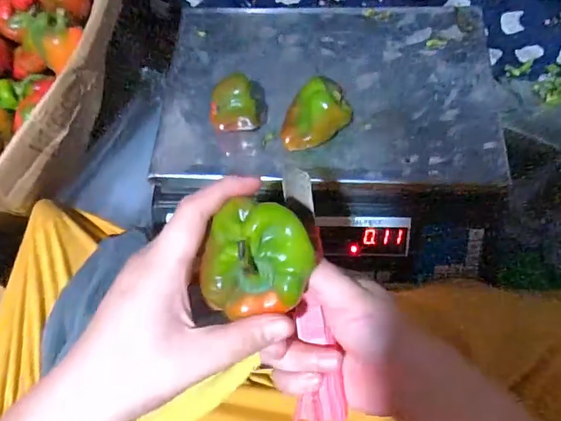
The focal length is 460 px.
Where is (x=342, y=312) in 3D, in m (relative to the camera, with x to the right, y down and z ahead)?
(0.035, 0.057, 0.260)

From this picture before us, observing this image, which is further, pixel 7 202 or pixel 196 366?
pixel 7 202

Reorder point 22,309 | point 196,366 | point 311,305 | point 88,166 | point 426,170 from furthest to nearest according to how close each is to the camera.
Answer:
point 88,166
point 426,170
point 22,309
point 311,305
point 196,366

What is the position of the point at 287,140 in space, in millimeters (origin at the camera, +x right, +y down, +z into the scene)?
(7, -66, 434)

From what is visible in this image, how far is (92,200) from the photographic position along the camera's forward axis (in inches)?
21.50

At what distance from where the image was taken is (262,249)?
9.24 inches

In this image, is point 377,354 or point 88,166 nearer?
point 377,354

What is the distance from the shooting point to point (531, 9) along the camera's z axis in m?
0.576

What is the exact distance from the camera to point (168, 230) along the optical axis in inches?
9.59

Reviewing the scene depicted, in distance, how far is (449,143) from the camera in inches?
17.57

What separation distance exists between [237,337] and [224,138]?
25.5cm

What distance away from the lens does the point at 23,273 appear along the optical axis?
1.352ft

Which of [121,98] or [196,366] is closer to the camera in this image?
[196,366]

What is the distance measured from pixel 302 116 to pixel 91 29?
20.3 centimetres

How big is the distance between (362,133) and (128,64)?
0.297 meters

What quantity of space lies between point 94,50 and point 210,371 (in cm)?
32.2

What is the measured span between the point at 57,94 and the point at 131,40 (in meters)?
0.176

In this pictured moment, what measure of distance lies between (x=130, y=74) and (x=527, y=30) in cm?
50.2

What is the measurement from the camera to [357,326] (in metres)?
0.255

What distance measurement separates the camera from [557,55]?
61.9 centimetres

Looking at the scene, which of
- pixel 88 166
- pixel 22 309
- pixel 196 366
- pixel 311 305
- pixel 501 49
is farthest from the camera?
pixel 501 49

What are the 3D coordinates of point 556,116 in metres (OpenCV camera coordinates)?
(0.350, -0.120, 0.587)

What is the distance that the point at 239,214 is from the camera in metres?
0.243
